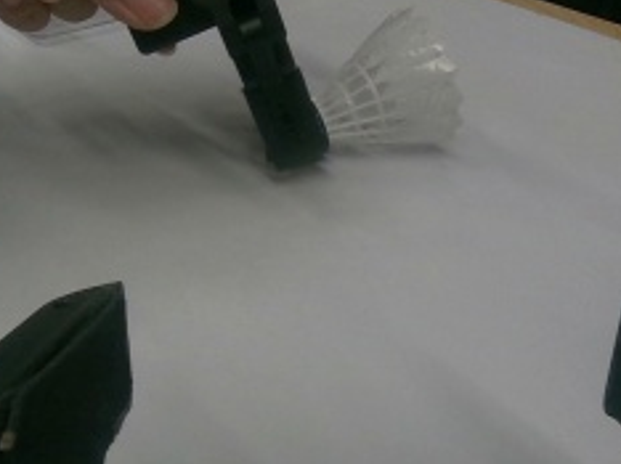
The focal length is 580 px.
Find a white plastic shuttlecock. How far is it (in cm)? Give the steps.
Pixel: (391, 102)
Opposite edges: (351, 144), (441, 54)
Apparent span = sqrt((441 - 351)^2 + (144 - 54)^2) = 127 px
Physical span: about 5.3 cm
Distance = focal length * physical span / apparent span = 580 * 5.3 / 127 = 24.2 cm
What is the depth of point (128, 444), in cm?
15.8
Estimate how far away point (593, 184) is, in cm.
26.2
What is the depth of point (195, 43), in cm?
35.2
